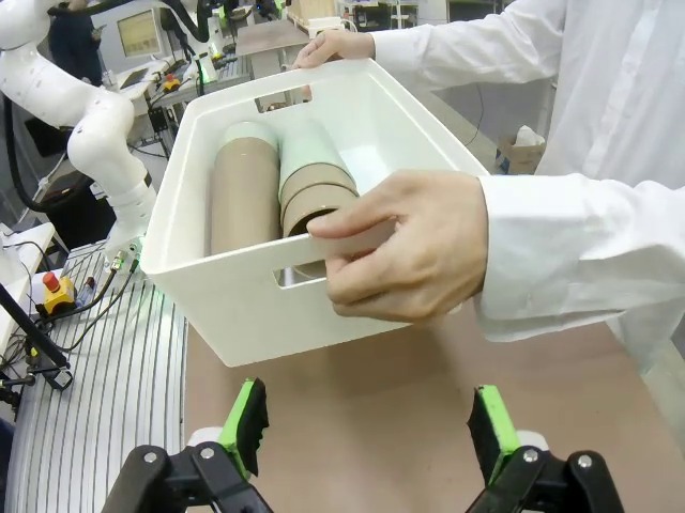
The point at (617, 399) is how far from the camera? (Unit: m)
Maybe 0.384 m.

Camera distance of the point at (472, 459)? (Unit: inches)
Estimated at 14.6 in.

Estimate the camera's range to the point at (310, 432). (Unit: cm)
Approximately 41.8 cm.

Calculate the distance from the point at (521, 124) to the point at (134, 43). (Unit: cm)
Looks like 332.4 cm.

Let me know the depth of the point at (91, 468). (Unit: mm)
The depth is 508 mm.

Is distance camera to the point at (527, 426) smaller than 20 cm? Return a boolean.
false

